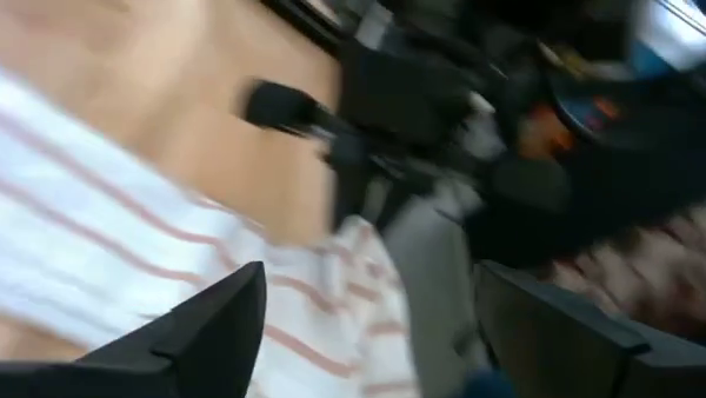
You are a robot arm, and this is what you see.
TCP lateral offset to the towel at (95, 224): left by 160 millimeters
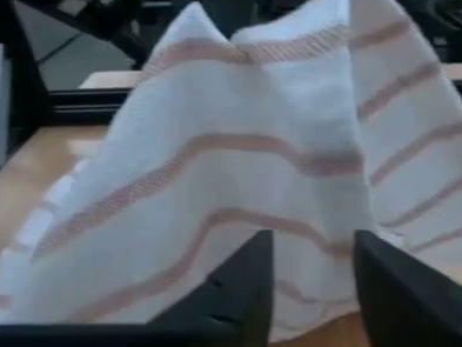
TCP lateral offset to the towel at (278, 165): left by 11 millimeters
